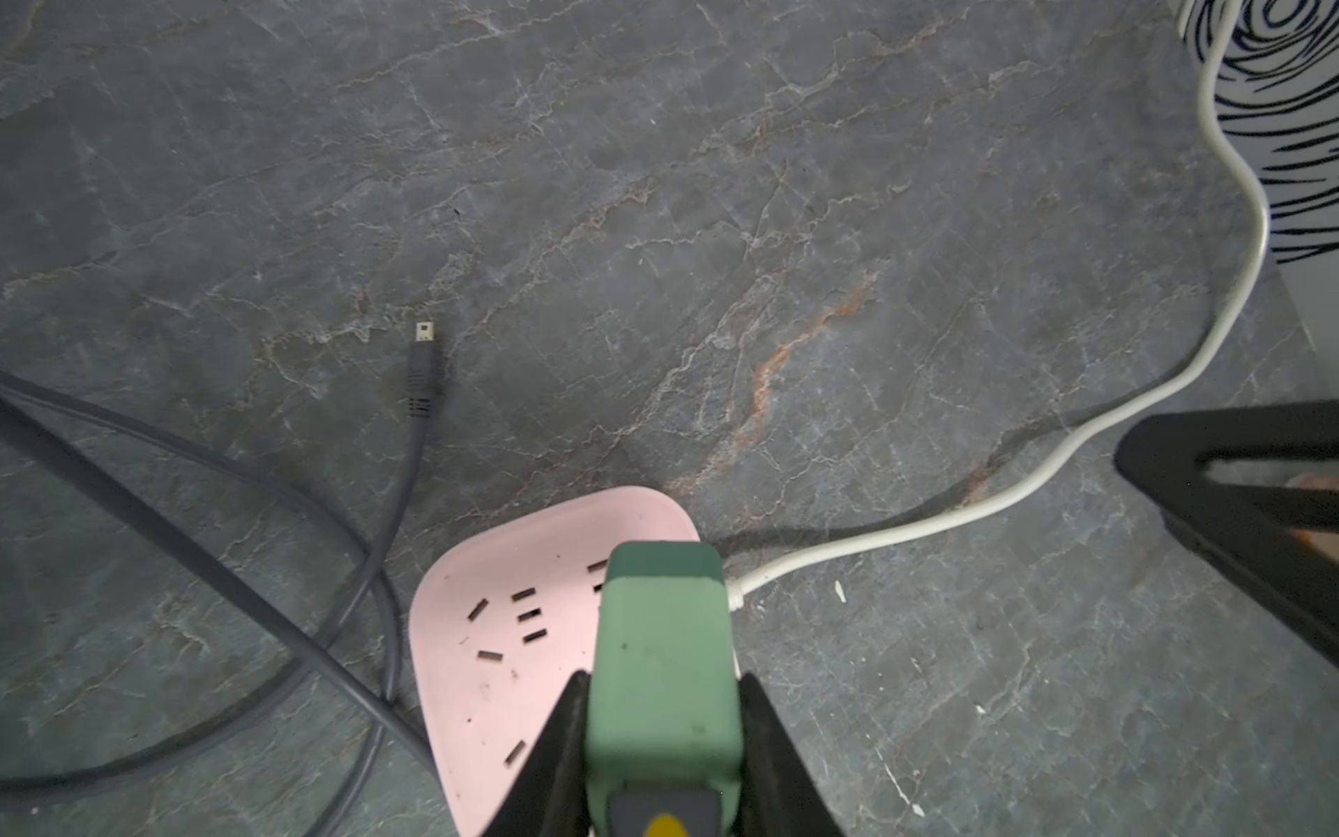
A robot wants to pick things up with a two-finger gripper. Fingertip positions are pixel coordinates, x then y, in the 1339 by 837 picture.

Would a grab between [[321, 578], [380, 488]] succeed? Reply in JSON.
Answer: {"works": false, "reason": "slips"}

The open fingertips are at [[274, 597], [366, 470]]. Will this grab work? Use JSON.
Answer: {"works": false, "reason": "slips"}

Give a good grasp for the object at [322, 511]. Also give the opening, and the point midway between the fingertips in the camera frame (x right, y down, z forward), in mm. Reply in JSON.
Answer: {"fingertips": [[243, 522], [300, 448]], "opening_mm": 28, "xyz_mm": [-137, 20, 163]}

